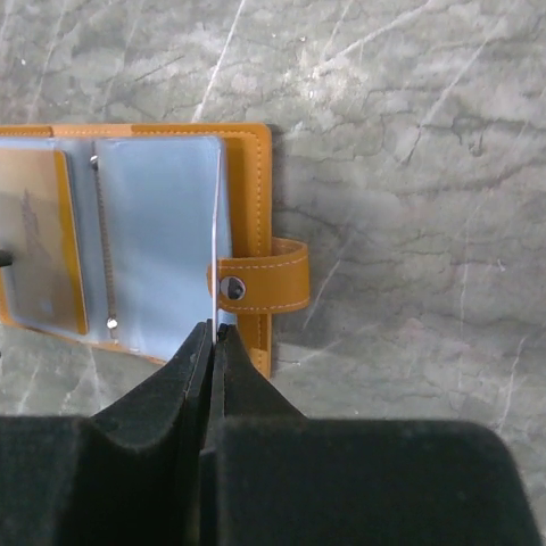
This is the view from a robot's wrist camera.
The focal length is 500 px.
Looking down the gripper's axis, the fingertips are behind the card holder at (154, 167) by 0.07 m.
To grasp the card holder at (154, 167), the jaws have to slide left.
